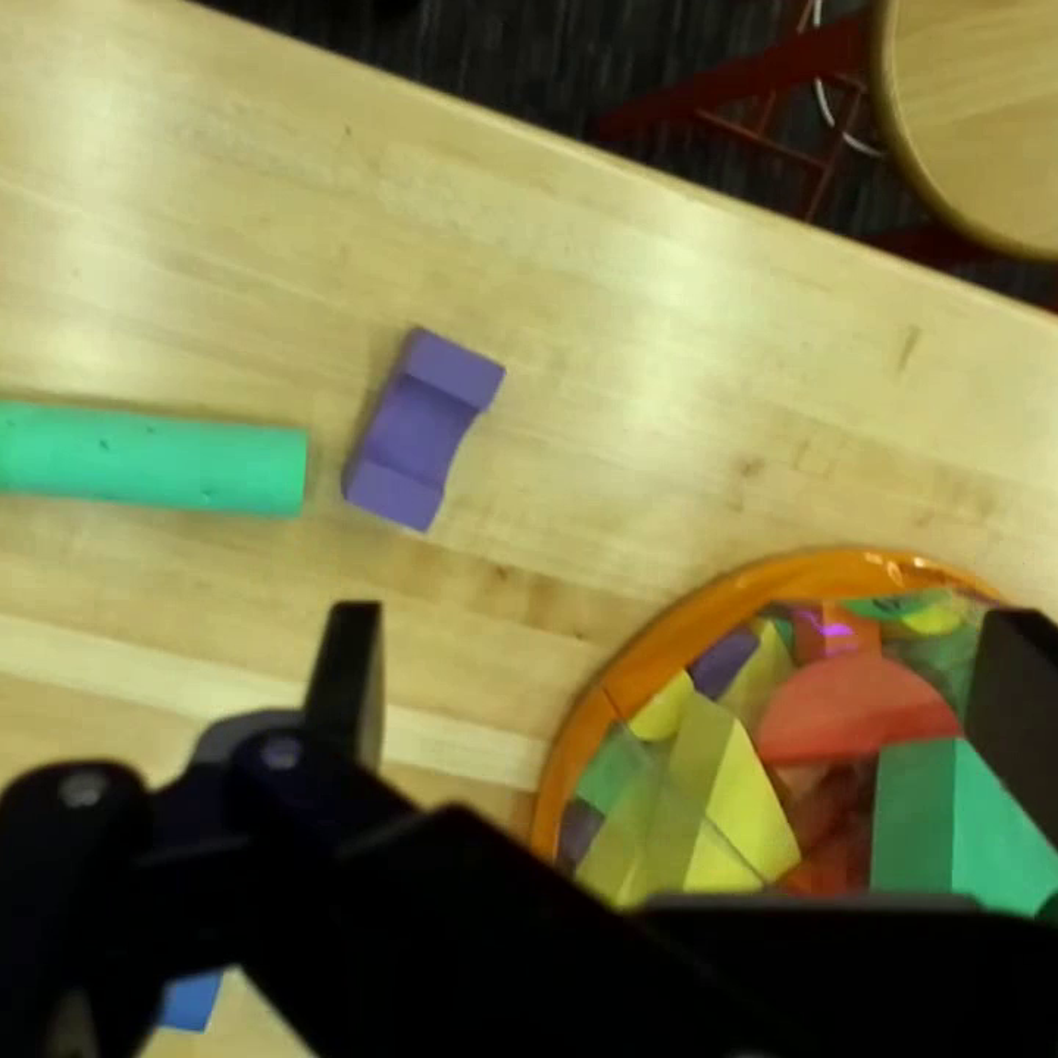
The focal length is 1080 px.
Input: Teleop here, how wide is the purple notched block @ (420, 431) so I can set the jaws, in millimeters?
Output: 38 millimeters
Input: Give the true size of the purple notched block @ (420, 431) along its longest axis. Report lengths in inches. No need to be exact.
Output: 3 inches
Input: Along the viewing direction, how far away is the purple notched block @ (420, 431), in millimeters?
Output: 440 millimeters
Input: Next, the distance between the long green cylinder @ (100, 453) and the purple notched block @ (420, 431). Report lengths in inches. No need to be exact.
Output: 5 inches
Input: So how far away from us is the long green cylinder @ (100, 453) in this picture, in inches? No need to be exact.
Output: 16 inches
